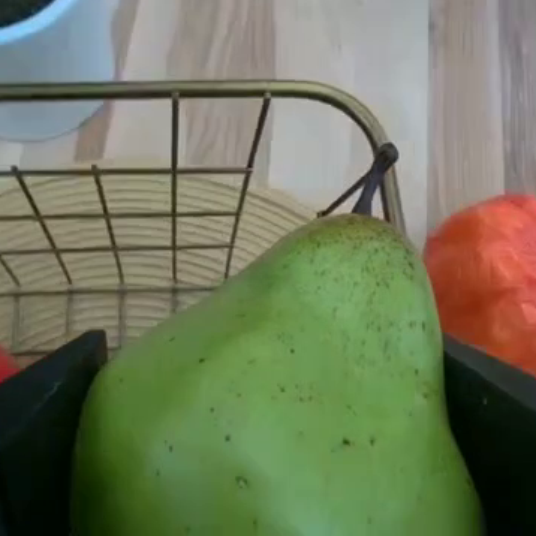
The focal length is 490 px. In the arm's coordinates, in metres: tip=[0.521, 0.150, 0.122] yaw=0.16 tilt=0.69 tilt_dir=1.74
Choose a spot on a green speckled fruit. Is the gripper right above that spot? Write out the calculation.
Green speckled fruit: pixel (274, 370)
Going straight down, the gripper lands at: (248, 351)
Gap right in the image ≈ 0.000 m
Gap up in the image ≈ -0.009 m
Image right, in the arm's axes = (cos(yaw), sin(yaw)) = (cos(0.16), sin(0.16)) = (0.987, 0.159)
Image up, in the arm's axes = (-sin(yaw), cos(yaw)) = (-0.159, 0.987)
Move = gap right × image right + gap up × image up = 0.000 × (0.987, 0.159) + (-0.009) × (-0.159, 0.987) = (0.001, -0.009) m
Target = tip + move = (0.521, 0.150) + (0.001, -0.009) = (0.522, 0.141) m
Length of the move = √(0.001² + (-0.009)²) = 0.009 m
Lined up (within 0.02 m)? 0.009 < 0.02, so yes
